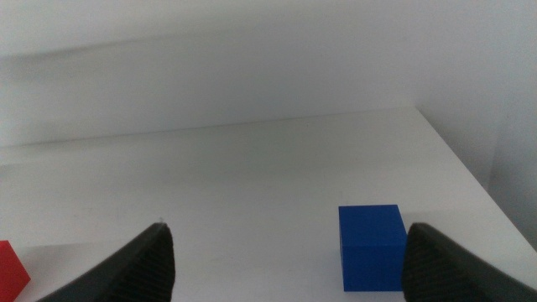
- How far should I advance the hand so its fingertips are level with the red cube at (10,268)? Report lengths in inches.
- 7.2 inches
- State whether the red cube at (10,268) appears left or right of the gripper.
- left
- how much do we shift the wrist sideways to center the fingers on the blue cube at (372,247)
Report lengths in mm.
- right 72 millimeters
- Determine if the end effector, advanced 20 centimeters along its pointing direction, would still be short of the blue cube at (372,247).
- nope
